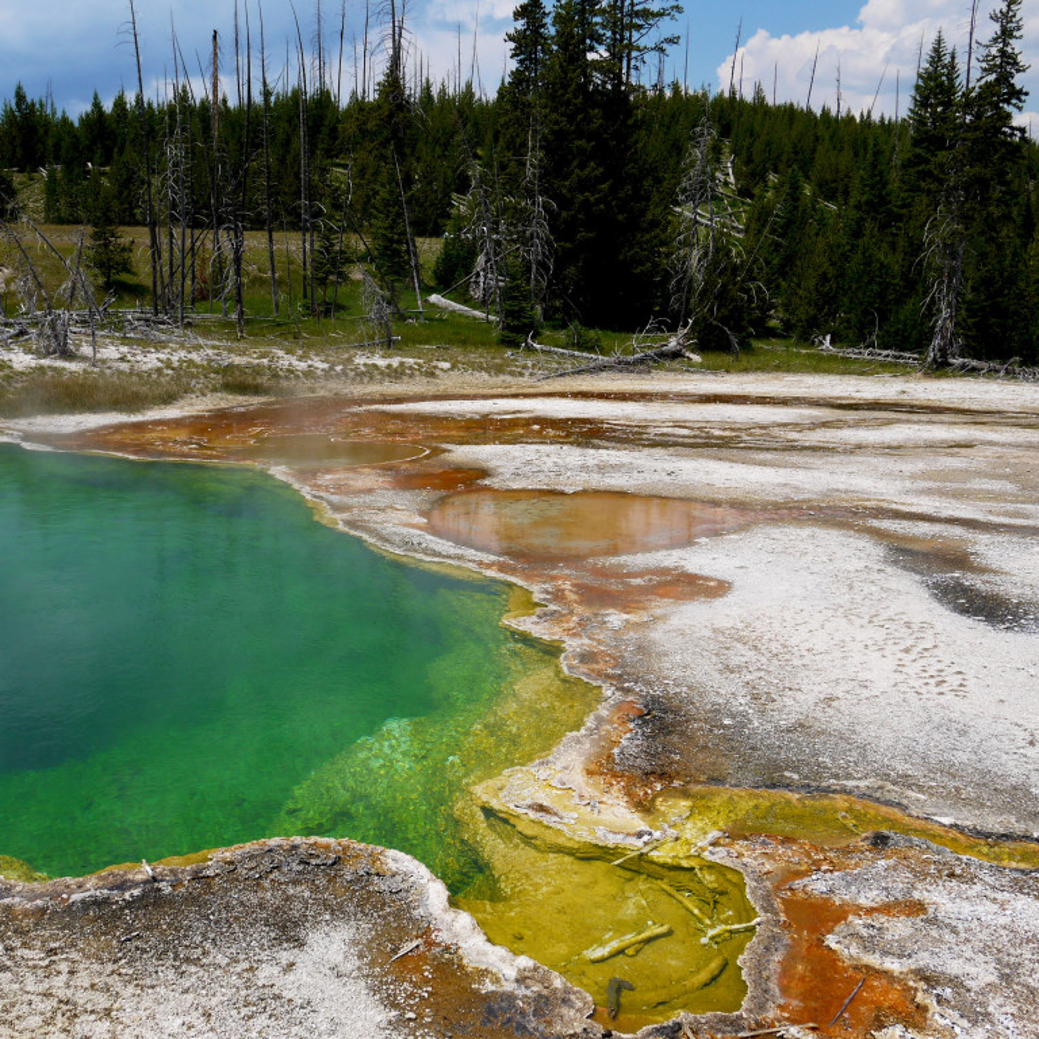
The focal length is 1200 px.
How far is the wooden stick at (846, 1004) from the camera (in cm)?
374.6
